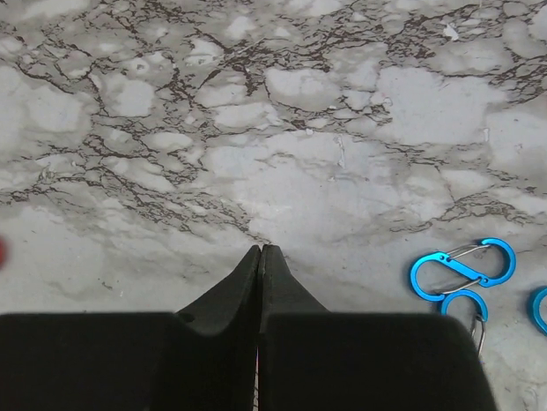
Q: Determine whether the surface at 325,242 is positioned at a distance of less than 73 mm from the camera.
A: no
Q: From this vantage point, how far off is the surface at 370,25? Report lengths in millimeters. Tell me briefly.
A: The surface at 370,25 sits 183 mm from the camera.
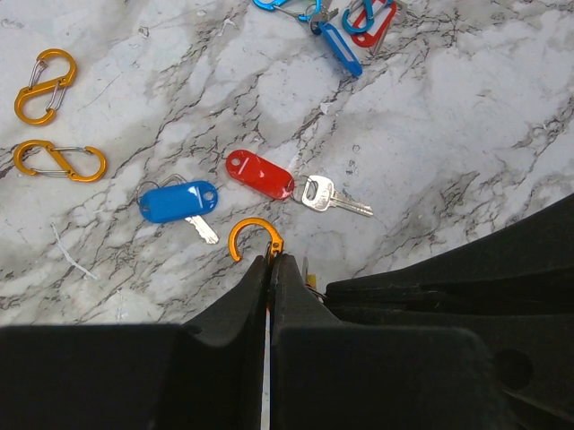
Q: Determine whether the surface at 378,106 is positioned at a distance of less than 640 mm from the camera.
A: yes
Q: From this vantage point, how far off is the surface at 502,92? Report lengths in millimeters. Tell me briefly.
A: The surface at 502,92 sits 286 mm from the camera.
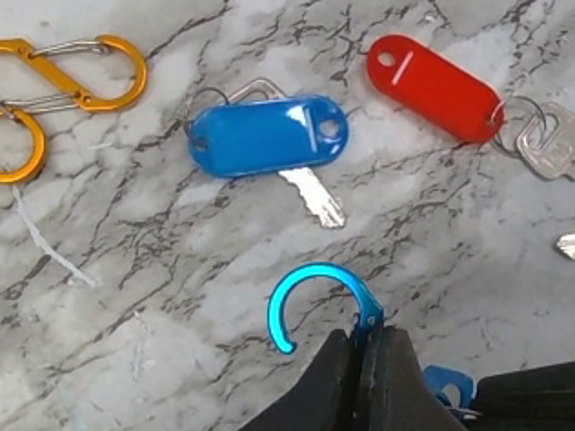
Q: Determine whether the surface at 550,411 is positioned at a distance of less than 200 mm from the camera.
A: yes
Q: From this vantage point, how far off is the surface at 11,66? Report lengths in millimeters. Tell me briefly.
A: The surface at 11,66 sits 226 mm from the camera.
